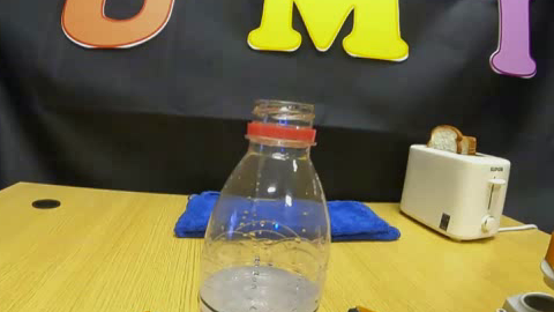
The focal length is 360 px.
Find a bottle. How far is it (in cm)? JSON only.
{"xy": [267, 239], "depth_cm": 13.7}
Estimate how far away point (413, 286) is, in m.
0.367
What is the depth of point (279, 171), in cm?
14.2
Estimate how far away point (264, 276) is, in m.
0.136
